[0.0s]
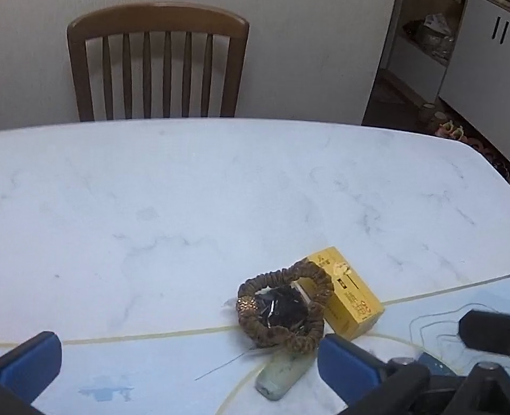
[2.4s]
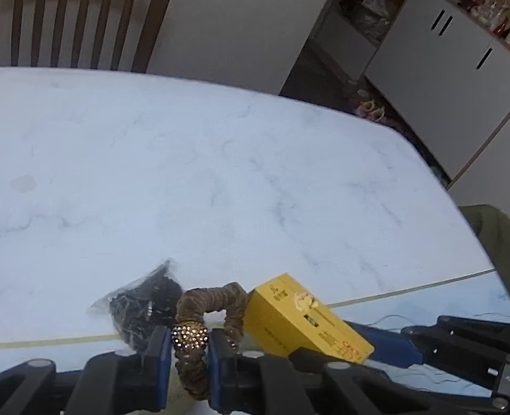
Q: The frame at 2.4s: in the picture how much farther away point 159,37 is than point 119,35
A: Approx. 16.8 cm
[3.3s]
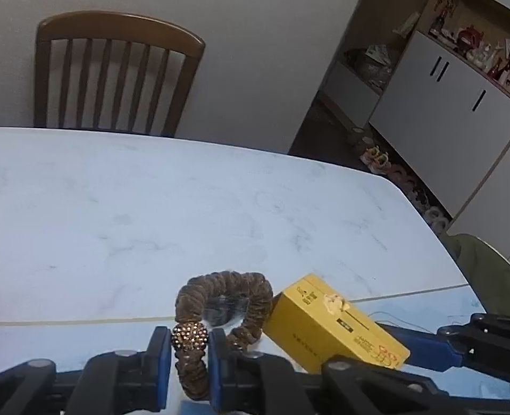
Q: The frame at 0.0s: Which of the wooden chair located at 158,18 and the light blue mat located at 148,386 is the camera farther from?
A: The wooden chair
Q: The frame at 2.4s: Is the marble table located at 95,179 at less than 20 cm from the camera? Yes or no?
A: No
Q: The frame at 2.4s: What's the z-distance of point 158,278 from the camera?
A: Approx. 22.8 cm
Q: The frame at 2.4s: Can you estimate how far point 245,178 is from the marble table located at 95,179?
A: Approx. 13.9 cm
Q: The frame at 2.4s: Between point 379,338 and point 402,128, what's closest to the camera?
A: Point 379,338
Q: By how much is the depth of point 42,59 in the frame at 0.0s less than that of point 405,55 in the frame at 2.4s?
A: 128.3 cm
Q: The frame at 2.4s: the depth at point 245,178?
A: Approx. 37.2 cm
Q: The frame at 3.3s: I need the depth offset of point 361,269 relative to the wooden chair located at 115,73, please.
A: Approx. -50.4 cm
